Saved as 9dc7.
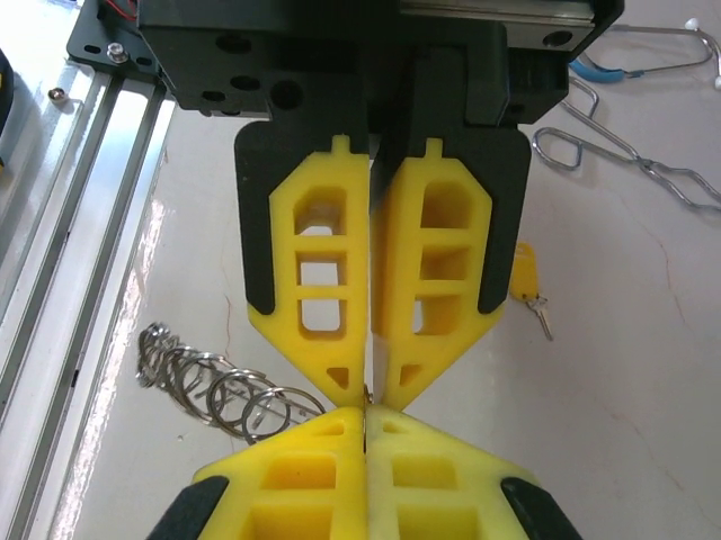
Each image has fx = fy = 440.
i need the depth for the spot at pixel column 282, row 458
7.1 cm
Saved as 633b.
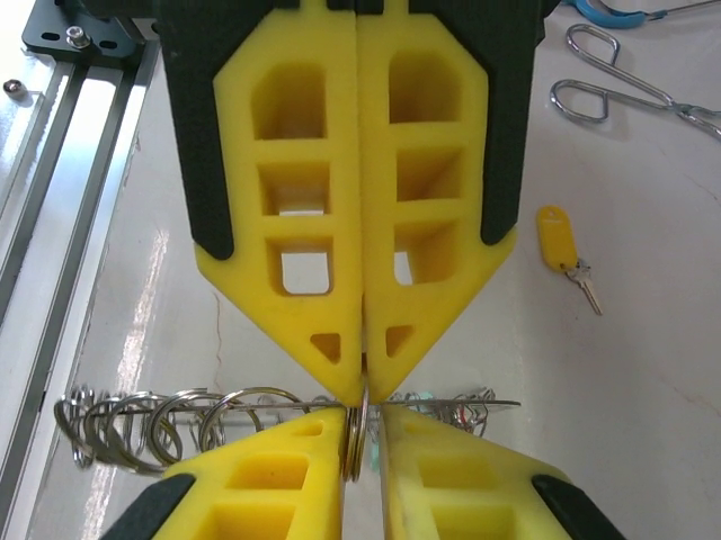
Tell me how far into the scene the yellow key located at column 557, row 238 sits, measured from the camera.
28.5 cm
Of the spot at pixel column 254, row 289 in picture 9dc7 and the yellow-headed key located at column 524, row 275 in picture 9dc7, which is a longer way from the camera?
The yellow-headed key located at column 524, row 275 in picture 9dc7
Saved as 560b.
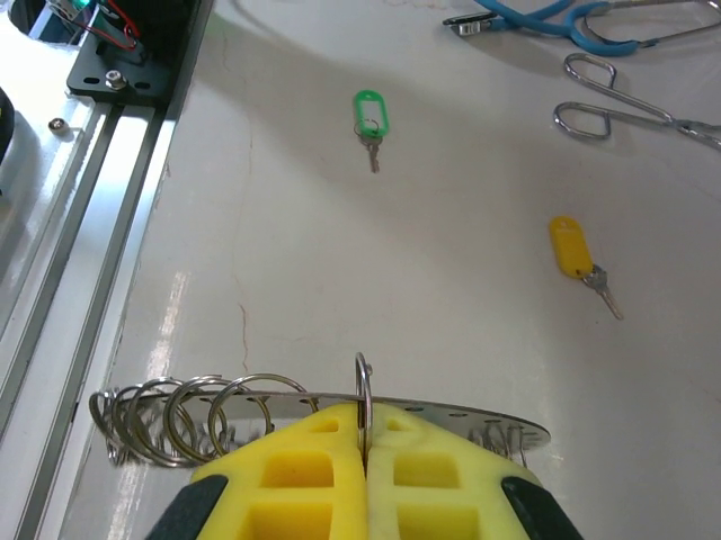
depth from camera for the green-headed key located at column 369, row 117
32.8 cm
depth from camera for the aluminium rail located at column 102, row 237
26.6 cm
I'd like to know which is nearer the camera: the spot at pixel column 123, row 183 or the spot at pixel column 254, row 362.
The spot at pixel column 254, row 362
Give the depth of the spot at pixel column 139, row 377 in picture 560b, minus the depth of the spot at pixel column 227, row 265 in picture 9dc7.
-6.2 cm
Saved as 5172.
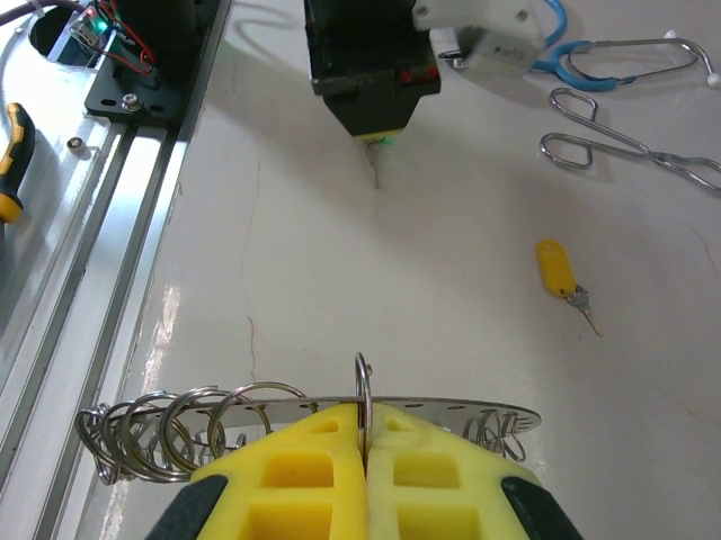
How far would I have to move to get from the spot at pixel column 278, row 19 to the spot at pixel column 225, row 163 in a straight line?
18.3 cm
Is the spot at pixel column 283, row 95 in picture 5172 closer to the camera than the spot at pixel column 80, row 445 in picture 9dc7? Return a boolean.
False
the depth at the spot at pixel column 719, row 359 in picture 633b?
27.6 cm
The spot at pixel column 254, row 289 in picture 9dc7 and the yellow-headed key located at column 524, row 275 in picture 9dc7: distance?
28.0 cm
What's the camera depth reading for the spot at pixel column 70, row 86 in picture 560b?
30.5 cm
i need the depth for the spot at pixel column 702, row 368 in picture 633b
27.2 cm
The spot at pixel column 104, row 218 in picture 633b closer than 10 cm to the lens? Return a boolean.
False
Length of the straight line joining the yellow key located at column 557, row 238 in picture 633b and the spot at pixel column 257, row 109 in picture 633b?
26.3 cm
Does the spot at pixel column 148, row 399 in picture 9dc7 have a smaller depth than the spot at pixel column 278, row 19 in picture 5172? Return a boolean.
True
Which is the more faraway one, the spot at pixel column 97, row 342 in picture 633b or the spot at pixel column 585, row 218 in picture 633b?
The spot at pixel column 585, row 218 in picture 633b
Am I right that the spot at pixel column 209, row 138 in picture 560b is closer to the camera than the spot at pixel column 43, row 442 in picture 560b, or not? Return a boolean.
False
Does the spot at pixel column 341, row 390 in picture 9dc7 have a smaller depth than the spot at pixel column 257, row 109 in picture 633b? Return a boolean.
False
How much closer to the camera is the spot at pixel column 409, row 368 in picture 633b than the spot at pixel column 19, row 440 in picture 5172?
14.6 cm
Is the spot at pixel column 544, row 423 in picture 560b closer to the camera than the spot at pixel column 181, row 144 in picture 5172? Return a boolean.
True
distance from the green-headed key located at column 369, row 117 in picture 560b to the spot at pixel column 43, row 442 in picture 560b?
28.0 cm
